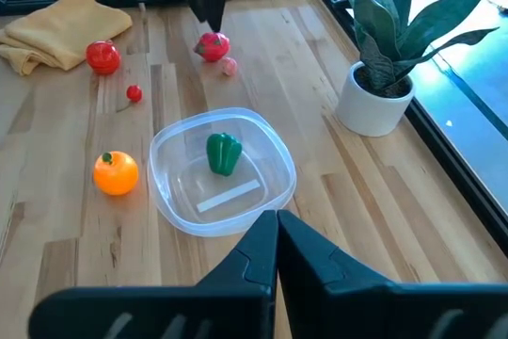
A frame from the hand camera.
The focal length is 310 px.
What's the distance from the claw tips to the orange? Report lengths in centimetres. roughly 31.5 centimetres
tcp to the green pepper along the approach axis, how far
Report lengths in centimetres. 28.6 centimetres or so.
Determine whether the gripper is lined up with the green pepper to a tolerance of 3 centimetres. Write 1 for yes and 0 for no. 0
